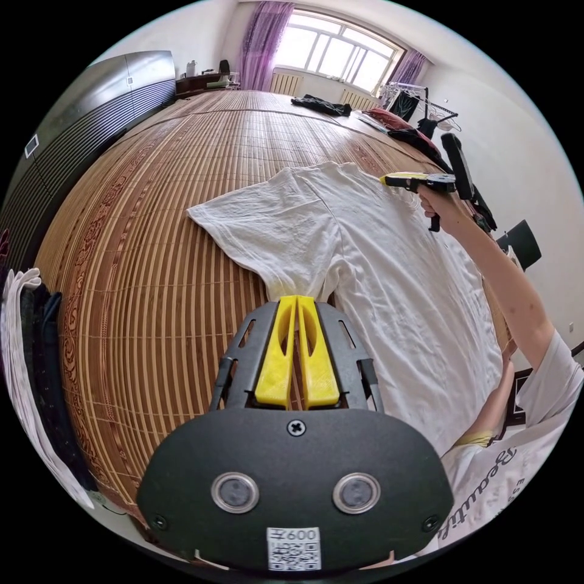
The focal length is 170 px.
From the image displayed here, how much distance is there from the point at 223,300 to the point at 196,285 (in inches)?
1.41

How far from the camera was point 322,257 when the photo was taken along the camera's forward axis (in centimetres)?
20.4

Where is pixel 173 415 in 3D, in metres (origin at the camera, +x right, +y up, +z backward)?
(-0.119, -0.114, -0.115)

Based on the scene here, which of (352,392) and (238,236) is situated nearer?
(352,392)

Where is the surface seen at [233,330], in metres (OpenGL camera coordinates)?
(-0.063, -0.033, -0.161)

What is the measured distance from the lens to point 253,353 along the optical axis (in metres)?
0.078

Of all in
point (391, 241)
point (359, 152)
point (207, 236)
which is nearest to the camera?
point (207, 236)

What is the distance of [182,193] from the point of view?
198mm

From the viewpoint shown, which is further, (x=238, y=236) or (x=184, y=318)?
(x=238, y=236)

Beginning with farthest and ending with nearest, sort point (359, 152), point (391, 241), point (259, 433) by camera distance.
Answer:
point (359, 152) > point (391, 241) > point (259, 433)

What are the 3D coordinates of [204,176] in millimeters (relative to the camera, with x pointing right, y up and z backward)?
(-155, 204, -220)

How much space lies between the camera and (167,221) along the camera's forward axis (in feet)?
0.584

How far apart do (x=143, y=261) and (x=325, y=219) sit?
9.97 inches

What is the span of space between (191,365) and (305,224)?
0.727ft

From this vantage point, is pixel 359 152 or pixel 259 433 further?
pixel 359 152

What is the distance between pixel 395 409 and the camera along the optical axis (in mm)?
172

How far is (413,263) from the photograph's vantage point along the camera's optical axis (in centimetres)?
26.7

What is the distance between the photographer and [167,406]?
116 mm

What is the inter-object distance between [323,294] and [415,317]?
16.1 cm

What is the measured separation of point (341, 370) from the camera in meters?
0.070

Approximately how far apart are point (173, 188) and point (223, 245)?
15.9 centimetres

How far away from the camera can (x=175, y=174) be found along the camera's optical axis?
0.681 ft

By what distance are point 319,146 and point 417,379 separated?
0.542 meters
